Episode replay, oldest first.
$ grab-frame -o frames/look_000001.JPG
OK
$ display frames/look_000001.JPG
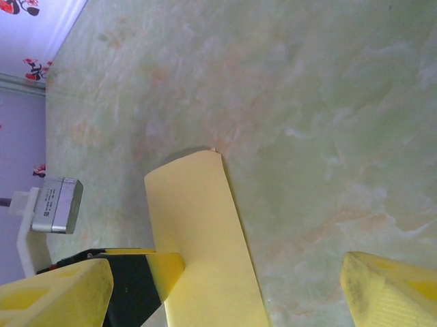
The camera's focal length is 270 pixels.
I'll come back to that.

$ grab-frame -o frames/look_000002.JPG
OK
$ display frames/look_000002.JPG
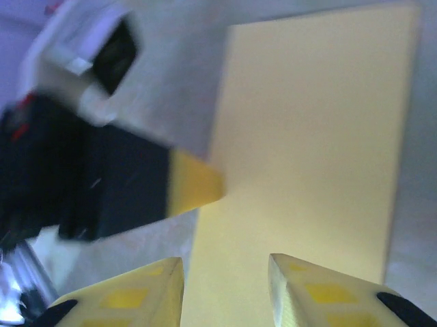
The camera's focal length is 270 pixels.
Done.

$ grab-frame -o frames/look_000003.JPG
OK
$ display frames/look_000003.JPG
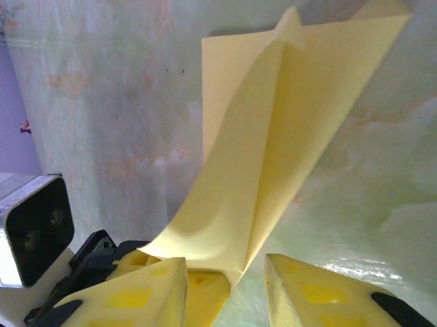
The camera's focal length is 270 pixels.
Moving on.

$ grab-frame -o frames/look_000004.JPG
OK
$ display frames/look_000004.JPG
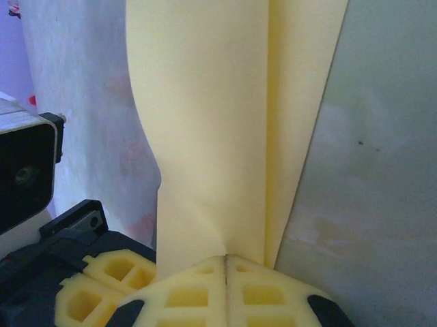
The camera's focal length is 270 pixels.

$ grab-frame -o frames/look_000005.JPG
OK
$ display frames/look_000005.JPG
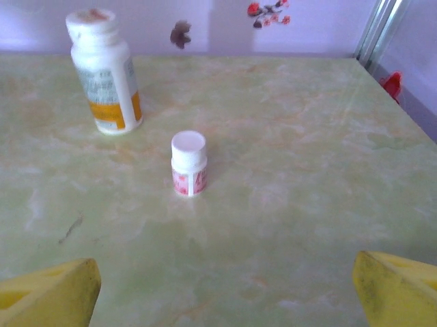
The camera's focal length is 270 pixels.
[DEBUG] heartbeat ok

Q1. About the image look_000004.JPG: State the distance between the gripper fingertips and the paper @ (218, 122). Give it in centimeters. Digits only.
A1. 5.0

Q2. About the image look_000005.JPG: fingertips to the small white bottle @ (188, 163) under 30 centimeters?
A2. Yes

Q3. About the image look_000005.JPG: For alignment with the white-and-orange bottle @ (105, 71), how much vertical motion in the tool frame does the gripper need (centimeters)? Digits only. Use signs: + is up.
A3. 4.9

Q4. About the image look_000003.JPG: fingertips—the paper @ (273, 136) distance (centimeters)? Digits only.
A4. 5.5

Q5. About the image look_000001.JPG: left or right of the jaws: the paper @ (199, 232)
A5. left

